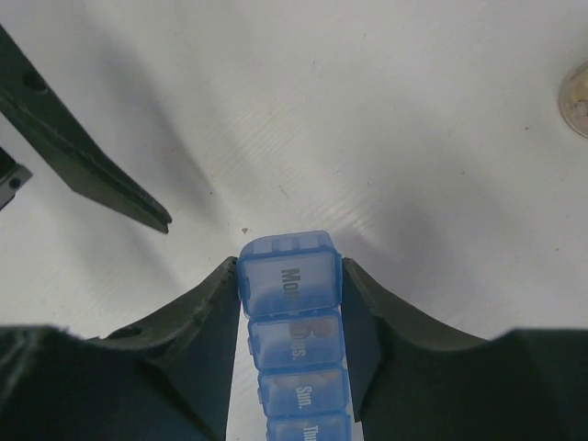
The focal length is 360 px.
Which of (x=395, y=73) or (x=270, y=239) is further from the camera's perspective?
(x=395, y=73)

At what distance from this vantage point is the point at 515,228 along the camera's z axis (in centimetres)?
20.1

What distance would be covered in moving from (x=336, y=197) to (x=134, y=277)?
0.509 feet

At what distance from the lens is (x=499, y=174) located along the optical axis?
0.668ft

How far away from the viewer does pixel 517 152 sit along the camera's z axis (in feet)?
0.66

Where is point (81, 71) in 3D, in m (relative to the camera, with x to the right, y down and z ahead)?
(-0.164, -0.117, 0.272)

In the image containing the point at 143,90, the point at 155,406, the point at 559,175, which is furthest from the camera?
the point at 143,90

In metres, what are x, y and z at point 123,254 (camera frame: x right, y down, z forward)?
(-0.125, 0.022, 0.259)

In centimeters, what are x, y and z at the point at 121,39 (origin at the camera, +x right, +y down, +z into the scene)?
(-13.0, -13.7, 26.4)

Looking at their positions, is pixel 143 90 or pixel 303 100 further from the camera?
pixel 143 90

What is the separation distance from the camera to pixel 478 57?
20.8 centimetres

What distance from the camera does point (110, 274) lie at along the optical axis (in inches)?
10.27

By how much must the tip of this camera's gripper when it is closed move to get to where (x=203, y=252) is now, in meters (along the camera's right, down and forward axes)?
(-0.061, 0.002, 0.095)

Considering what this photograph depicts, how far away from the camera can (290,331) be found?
14.6 cm

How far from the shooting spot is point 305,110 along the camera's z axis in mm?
231

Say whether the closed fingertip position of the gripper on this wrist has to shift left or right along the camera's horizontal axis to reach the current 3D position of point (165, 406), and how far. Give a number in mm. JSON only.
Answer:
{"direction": "left", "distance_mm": 22}

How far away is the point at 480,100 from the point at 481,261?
0.09 metres

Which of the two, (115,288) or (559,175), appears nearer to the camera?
(559,175)

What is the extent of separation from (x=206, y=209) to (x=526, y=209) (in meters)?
0.20

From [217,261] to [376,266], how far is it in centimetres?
10.5

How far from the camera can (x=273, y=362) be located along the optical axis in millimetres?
151

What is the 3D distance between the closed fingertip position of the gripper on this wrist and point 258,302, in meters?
0.02

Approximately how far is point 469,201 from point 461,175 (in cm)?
1.6

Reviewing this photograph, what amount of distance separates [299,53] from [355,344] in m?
0.19

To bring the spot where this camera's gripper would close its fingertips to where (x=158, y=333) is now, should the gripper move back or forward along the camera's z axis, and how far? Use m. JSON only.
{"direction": "back", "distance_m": 0.076}

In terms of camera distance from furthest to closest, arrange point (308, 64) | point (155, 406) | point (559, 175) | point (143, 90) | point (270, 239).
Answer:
point (143, 90)
point (308, 64)
point (559, 175)
point (270, 239)
point (155, 406)

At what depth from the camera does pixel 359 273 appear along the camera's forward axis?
123 mm
